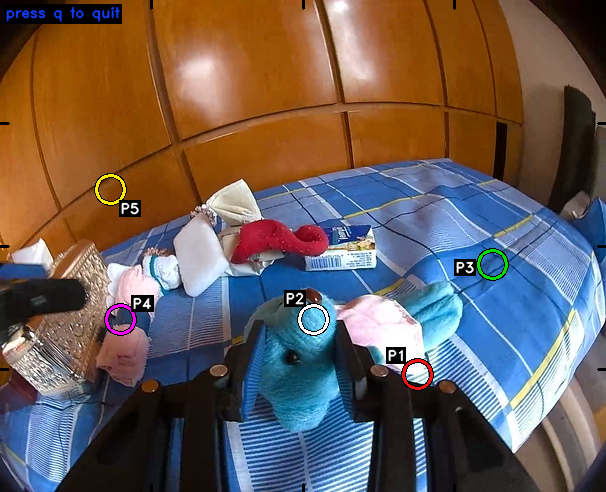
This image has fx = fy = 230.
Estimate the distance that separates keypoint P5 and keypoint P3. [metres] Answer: 0.716 meters
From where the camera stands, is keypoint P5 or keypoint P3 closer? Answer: keypoint P3
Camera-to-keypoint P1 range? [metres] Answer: 0.127 meters
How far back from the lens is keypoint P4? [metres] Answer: 0.176 meters
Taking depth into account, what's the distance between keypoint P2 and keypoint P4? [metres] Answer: 0.200 meters
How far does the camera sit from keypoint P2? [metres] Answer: 0.102 meters
